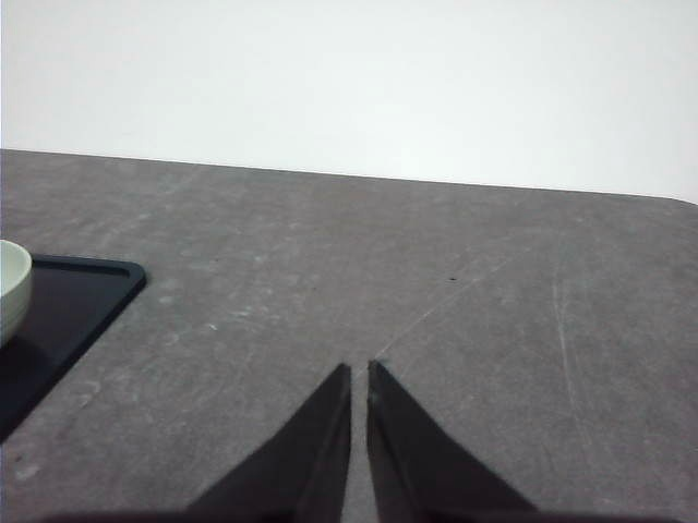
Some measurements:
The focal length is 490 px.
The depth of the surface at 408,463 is 0.078 m.
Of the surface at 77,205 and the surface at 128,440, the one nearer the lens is the surface at 128,440.
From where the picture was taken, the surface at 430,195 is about 0.674 m away.
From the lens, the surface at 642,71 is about 0.643 m away.
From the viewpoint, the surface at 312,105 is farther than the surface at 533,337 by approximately 0.299 m.
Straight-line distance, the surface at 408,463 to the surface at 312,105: 0.665 m.
